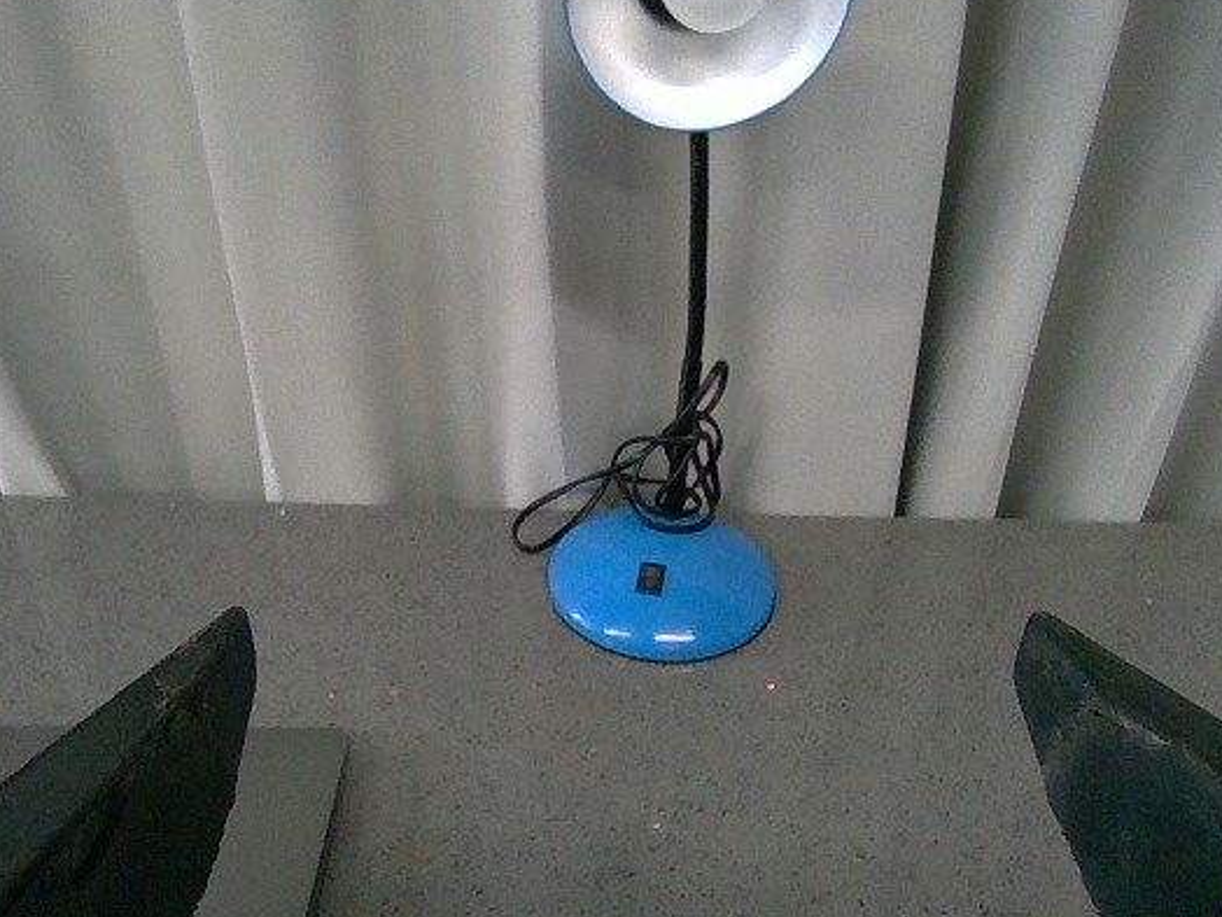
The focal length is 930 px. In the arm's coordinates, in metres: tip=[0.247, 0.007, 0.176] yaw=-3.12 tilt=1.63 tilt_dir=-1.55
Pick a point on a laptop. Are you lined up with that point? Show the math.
Laptop: at (274, 848)
Going straight down, the gripper lands: below the picture
Offset right in the picture ~ -0.132 m
Offset up in the picture ~ 0.198 m
Picture right, in the arm's axes = (cos(yaw), sin(yaw)) = (cos(-3.12), sin(-3.12)) = (-1.000, -0.022)
Picture up, in the arm's axes = (-sin(yaw), cos(yaw)) = (0.022, -1.000)
Move = offset right * picture right + offset up * picture up = -0.132 * (-1.000, -0.022) + 0.198 * (0.022, -1.000) = (0.136, -0.195) m
Goal = tip + move = (0.247, 0.007) + (0.136, -0.195) = (0.383, -0.188) m
Distance to move = sqrt(0.136**2 + (-0.195)**2) = 0.238 m
Lined up (within 0.02 m)? 0.238 >= 0.02, so no
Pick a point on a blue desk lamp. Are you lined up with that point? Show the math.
Blue desk lamp: at (663, 577)
Going straight down, the gripper lands: below the picture
Offset right in the picture ~ 0.054 m
Offset up in the picture ~ 0.358 m
Picture right, in the arm's axes = (cos(yaw), sin(yaw)) = (cos(-3.12), sin(-3.12)) = (-1.000, -0.022)
Picture up, in the arm's axes = (-sin(yaw), cos(yaw)) = (0.022, -1.000)
Move = offset right * picture right + offset up * picture up = 0.054 * (-1.000, -0.022) + 0.358 * (0.022, -1.000) = (-0.046, -0.359) m
Goal = tip + move = (0.247, 0.007) + (-0.046, -0.359) = (0.201, -0.352) m
Distance to move = sqrt((-0.046)**2 + (-0.359)**2) = 0.362 m
Lined up (within 0.02 m)? 0.362 >= 0.02, so no
